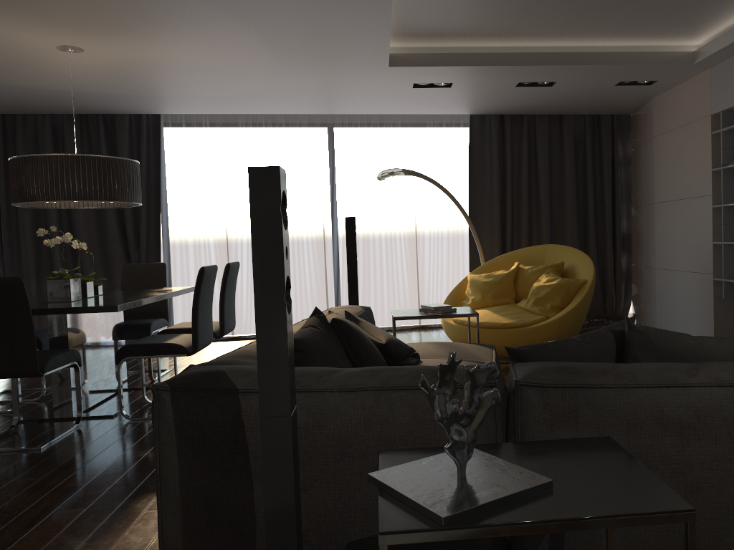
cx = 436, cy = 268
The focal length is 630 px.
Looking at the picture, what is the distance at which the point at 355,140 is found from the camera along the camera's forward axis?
7.42 m

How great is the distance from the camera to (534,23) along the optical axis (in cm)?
474

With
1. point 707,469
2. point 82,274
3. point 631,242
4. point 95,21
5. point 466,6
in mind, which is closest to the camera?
point 707,469

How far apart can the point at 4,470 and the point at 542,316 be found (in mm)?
3769

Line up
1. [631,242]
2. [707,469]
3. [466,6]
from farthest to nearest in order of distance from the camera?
[631,242] > [466,6] > [707,469]

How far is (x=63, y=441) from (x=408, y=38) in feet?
12.1

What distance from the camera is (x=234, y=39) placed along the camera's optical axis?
431cm

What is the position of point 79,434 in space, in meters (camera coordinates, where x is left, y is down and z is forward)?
(2.13, 0.99, 3.75)

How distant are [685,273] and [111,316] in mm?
5033

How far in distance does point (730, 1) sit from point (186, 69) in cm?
410

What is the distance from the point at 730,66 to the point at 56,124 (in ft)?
21.8

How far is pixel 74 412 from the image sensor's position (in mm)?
4119

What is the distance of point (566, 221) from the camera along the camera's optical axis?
24.9ft

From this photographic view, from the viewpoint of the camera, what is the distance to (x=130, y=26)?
3985mm

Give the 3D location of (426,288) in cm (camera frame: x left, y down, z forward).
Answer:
(12, 24, 766)

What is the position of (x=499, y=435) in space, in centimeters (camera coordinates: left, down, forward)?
(-18, 48, 183)

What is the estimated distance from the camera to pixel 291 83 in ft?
18.2

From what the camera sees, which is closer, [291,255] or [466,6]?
[466,6]

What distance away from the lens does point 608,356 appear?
212 cm

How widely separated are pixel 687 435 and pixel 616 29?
4.03m

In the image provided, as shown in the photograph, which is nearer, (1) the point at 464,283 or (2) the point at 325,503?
(2) the point at 325,503

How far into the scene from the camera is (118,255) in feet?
22.5

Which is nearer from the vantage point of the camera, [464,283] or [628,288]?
[464,283]
